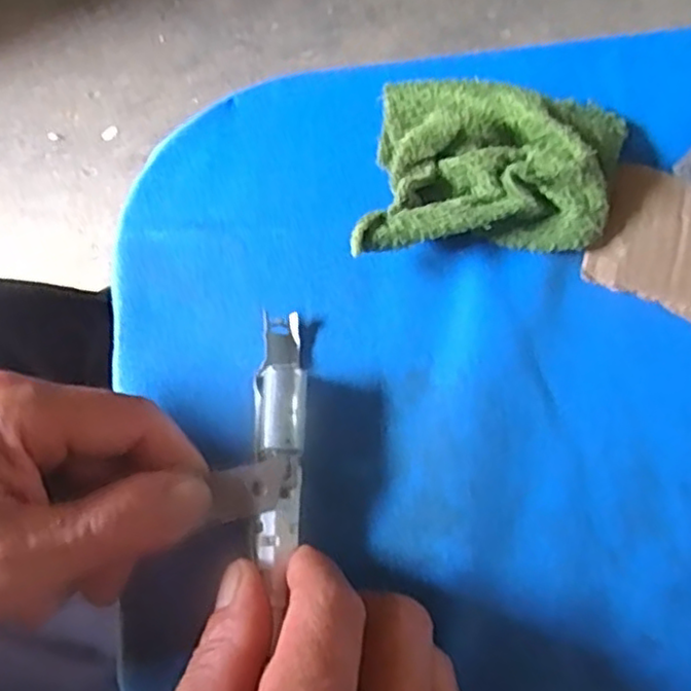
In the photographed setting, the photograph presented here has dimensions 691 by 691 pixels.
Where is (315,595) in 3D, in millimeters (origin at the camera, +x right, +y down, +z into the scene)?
(-9, 72, 207)

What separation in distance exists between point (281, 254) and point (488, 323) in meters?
0.096

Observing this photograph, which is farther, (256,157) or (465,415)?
(256,157)

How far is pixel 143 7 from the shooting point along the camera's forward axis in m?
1.293

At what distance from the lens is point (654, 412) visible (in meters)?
0.287

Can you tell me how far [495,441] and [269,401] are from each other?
88 millimetres

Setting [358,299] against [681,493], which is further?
[358,299]

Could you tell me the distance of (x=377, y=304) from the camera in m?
0.308

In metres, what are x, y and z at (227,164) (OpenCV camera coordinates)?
(-0.056, -0.086, 0.342)

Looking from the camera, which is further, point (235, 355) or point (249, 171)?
point (249, 171)

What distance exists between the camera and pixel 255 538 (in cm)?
24.9

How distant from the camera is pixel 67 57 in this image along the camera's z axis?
1.255 meters

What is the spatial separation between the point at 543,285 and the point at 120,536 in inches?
7.65

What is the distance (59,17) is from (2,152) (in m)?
0.312

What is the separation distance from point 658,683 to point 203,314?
218 millimetres

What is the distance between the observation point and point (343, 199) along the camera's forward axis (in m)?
0.332

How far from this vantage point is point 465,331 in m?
0.299

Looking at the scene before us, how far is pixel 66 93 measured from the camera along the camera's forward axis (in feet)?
3.991

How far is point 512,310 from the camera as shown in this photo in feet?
0.993

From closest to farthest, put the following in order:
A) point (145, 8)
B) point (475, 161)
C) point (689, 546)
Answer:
point (689, 546), point (475, 161), point (145, 8)

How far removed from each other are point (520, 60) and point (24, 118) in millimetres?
1057

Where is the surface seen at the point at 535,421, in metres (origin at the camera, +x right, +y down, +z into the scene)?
(0.075, 0.030, 0.283)

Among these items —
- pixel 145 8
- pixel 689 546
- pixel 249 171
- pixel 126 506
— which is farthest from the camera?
pixel 145 8
